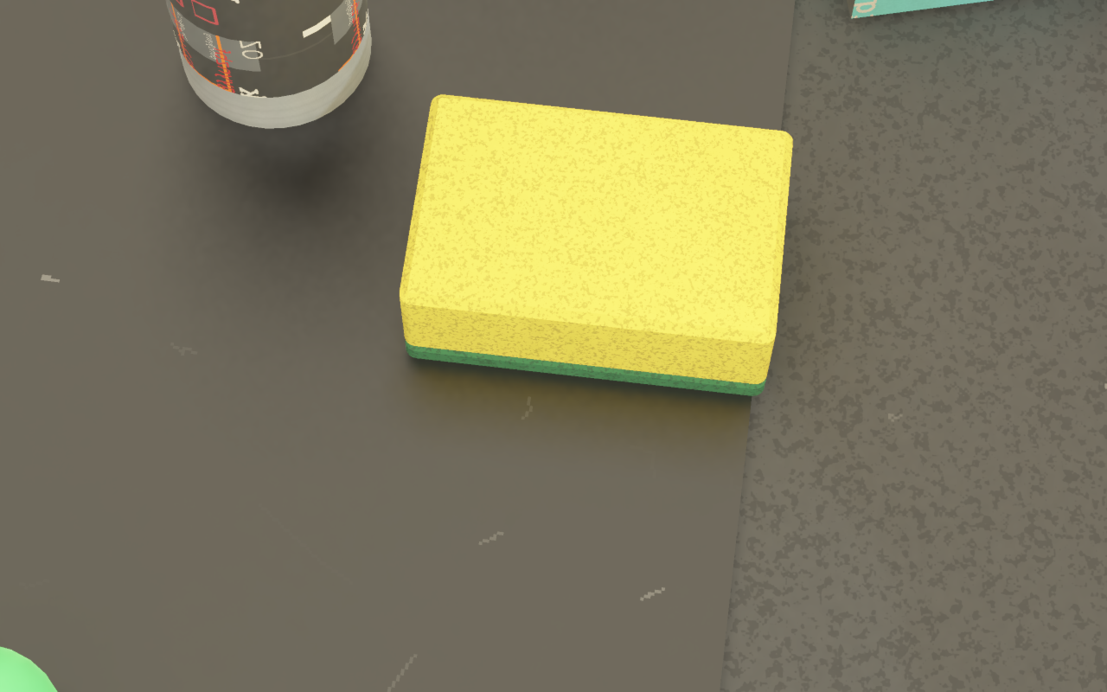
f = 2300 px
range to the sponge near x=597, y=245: 20.9 inches.
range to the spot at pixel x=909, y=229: 22.5 inches.
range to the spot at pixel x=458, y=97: 21.6 inches.
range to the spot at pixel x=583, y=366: 21.6 inches.
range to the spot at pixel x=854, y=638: 20.7 inches.
